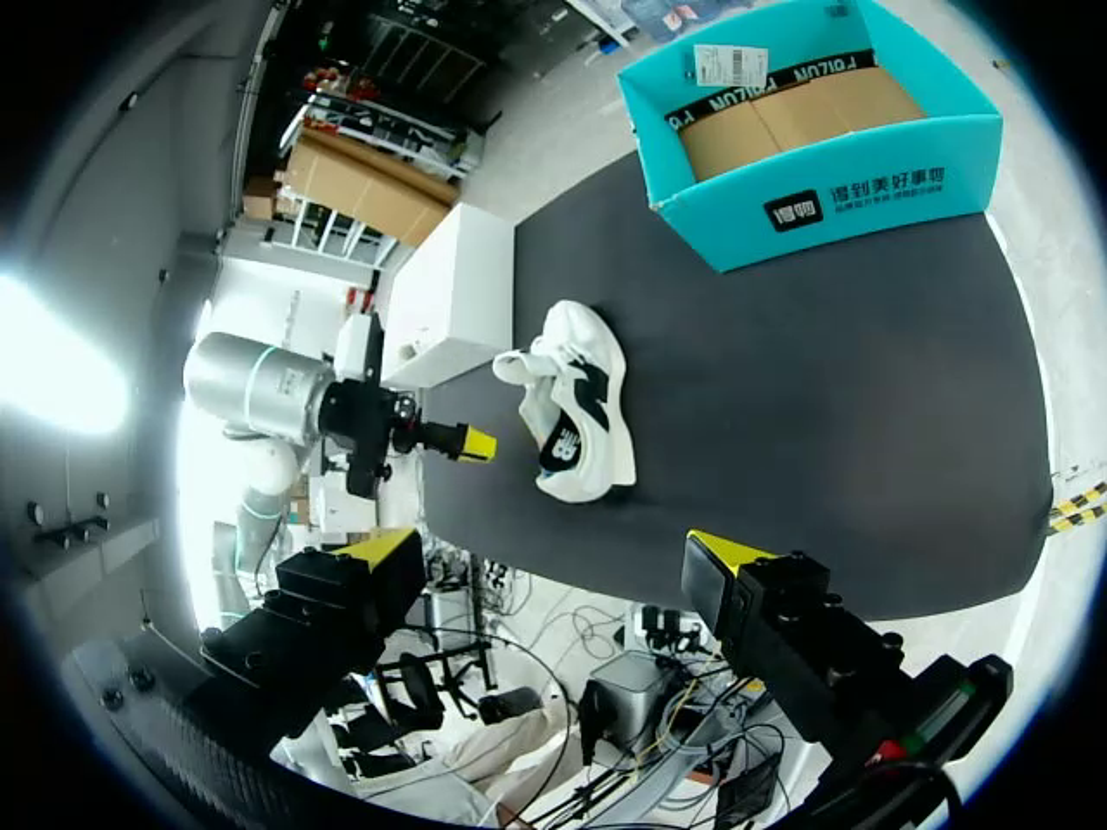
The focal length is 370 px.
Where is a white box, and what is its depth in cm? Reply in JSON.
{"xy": [447, 327], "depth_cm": 59.2}
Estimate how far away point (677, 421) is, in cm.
42.9
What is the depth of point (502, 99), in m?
2.830
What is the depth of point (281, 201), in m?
3.068
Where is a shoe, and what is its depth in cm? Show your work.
Location: (571, 372)
Endpoints: (525, 420), (622, 383)
Span in the image = √((622 − 525)² + (420 − 383)²) = 104 px
True span ≈ 13.6 cm
Depth = focal length × true span ÷ span in the image = 370 × 13.6 ÷ 104 = 48.4 cm
